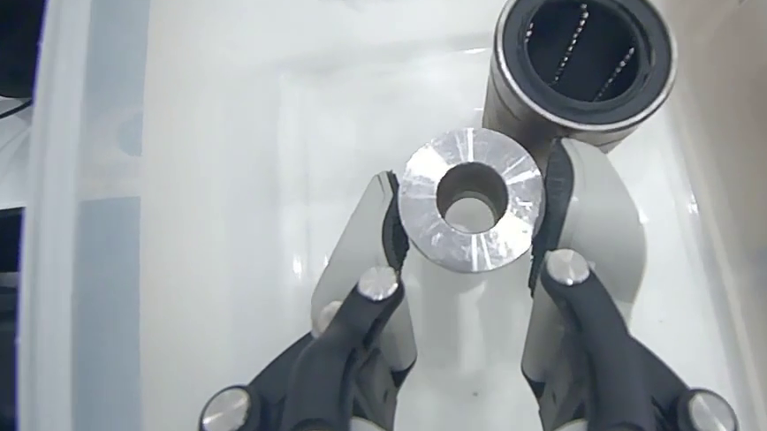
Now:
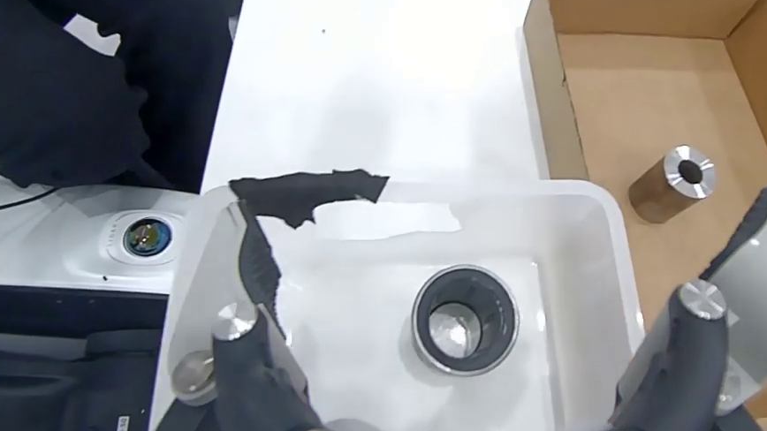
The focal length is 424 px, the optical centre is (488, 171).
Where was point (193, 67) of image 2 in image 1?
out of view
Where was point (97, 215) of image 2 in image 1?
hidden
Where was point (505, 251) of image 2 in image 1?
hidden
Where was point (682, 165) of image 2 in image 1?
out of view
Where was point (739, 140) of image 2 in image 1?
out of view
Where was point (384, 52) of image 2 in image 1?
out of view
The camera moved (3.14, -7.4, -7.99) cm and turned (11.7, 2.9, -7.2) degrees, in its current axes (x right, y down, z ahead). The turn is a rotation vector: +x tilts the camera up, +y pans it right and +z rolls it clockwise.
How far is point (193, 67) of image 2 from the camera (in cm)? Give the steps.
In image 1: out of view, so can't triangulate
Depth by eye ≈ 53.5 cm
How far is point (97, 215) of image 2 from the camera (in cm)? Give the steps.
In image 1: hidden, so can't triangulate
Depth by eye ≈ 47.2 cm
